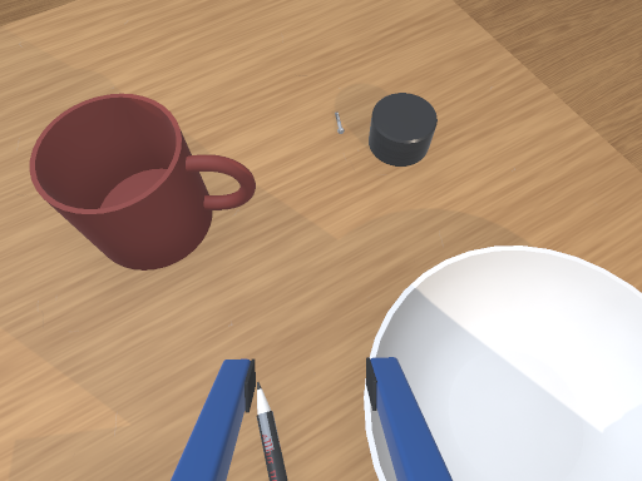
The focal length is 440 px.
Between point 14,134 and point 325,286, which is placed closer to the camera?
point 325,286

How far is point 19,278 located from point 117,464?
0.142m

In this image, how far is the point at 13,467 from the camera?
24.5cm

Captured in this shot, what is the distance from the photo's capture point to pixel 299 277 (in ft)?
0.962

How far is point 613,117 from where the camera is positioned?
4.019ft

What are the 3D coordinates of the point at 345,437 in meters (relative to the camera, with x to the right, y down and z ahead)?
(0.014, 0.112, 0.250)

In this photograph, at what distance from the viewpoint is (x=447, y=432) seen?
9.73 inches

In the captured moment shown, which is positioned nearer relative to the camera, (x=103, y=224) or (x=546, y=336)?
(x=103, y=224)

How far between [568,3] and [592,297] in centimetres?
157.3

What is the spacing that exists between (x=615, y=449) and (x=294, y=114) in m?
0.305

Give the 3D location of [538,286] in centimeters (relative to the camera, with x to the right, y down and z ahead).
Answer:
(13.1, 2.7, 26.4)

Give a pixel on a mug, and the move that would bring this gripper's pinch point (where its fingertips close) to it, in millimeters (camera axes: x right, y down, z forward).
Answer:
(123, 165), offset (-138, -96, 170)

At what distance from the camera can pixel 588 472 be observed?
9.36 inches

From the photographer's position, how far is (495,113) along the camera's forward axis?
354 millimetres

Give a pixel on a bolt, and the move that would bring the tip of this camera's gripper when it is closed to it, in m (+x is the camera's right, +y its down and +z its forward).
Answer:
[339, 124], offset (0.018, -0.134, 0.202)

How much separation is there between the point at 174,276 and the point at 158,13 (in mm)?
269

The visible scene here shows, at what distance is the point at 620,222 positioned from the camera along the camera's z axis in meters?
0.310

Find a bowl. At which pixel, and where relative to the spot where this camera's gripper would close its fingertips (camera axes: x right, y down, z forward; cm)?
(519, 367), offset (12.2, 3.3, 11.9)

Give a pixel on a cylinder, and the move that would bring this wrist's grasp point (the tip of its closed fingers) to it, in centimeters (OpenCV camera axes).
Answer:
(401,129), offset (6.0, -12.1, 16.6)

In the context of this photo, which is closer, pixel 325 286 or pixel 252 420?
pixel 252 420

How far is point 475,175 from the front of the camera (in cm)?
32.8
